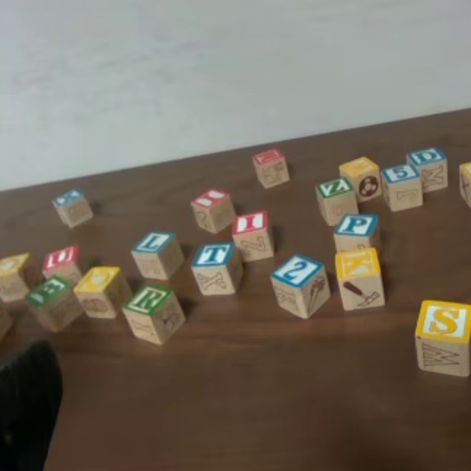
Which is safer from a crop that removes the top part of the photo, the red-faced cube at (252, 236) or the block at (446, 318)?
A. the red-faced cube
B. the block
B.
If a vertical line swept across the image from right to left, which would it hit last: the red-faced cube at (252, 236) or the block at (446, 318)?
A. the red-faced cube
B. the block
A.
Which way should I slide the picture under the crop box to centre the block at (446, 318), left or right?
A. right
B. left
B.
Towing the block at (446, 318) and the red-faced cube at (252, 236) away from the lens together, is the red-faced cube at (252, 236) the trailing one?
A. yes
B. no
B.
